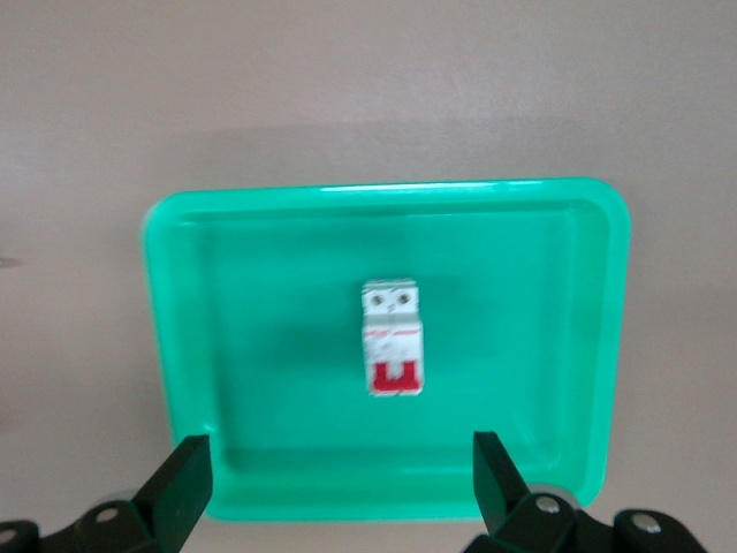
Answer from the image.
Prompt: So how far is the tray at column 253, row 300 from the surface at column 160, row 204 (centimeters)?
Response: The distance is about 9.5 cm.

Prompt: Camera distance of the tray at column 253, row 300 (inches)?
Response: 13.5 in or so.

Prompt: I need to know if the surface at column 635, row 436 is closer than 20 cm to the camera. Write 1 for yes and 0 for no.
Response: 0

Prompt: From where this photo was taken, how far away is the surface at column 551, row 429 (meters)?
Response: Looks like 0.363 m.

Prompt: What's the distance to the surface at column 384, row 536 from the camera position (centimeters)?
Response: 39.5 cm from the camera.

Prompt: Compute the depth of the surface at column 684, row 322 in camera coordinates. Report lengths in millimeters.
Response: The camera is 339 mm from the surface at column 684, row 322.

